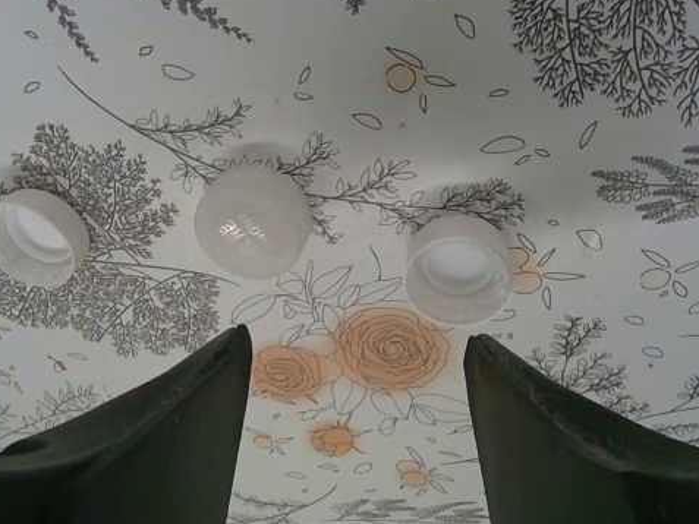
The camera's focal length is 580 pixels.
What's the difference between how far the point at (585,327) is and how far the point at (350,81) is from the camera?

My estimate is 0.032 meters.

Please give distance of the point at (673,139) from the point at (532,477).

Best guess: 0.099 meters.

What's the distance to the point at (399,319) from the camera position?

That's 0.189 meters.

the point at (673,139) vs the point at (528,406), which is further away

The point at (673,139) is deeper.

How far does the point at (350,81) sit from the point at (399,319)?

Straight line: 0.079 meters.

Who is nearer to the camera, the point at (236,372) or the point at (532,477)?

That's the point at (532,477).

